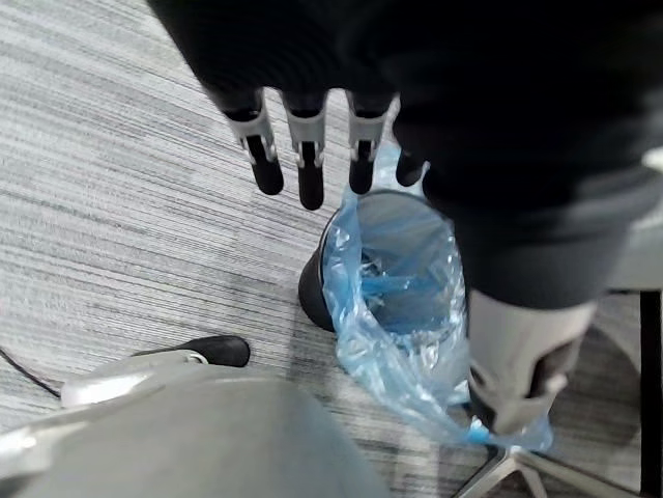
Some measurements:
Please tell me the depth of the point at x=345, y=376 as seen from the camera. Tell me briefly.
Close to 58.5 cm.
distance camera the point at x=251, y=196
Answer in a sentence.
That's 58.6 cm.
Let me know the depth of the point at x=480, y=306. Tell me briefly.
Looks like 6.2 cm.
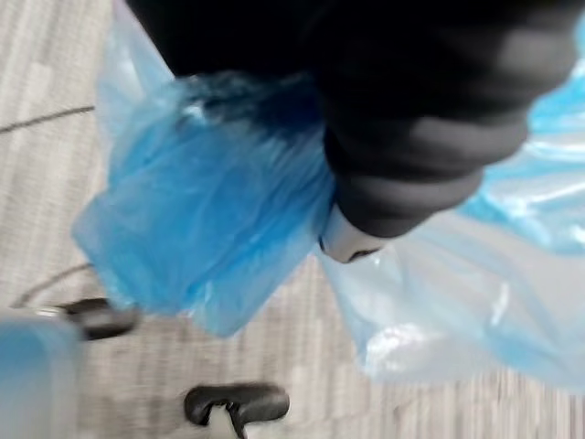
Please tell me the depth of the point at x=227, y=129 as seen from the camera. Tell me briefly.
Close to 9.3 cm.
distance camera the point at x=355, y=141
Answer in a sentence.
That's 5.9 cm.
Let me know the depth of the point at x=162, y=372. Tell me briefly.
Looks like 51.3 cm.
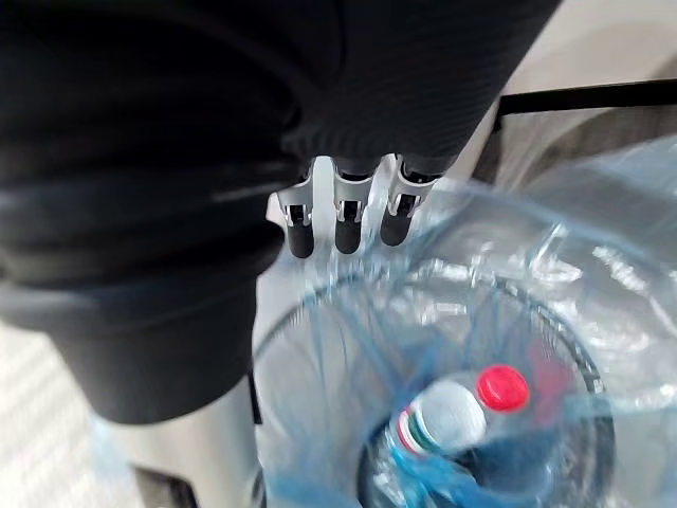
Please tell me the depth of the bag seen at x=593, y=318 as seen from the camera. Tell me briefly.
Close to 22.1 cm.
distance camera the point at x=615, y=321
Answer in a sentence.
That's 21.4 cm.
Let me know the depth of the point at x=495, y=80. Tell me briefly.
Looks like 6.5 cm.
